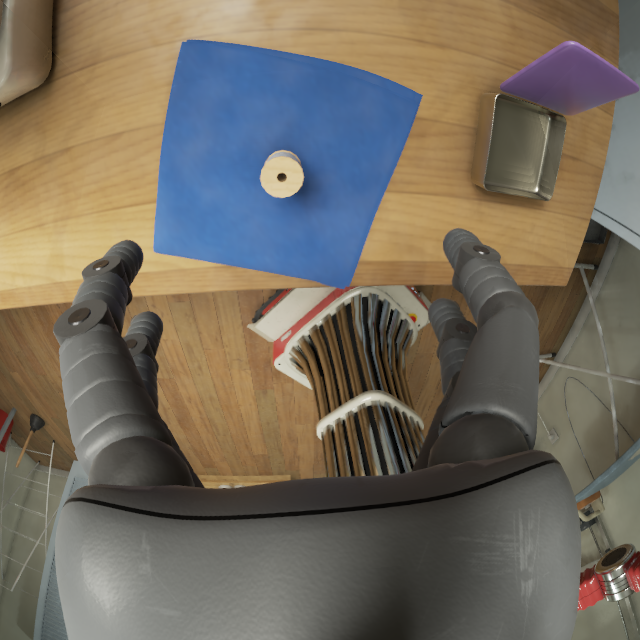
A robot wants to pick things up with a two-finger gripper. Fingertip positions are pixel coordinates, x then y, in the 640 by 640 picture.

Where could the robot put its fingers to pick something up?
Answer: [[249, 168], [314, 173]]

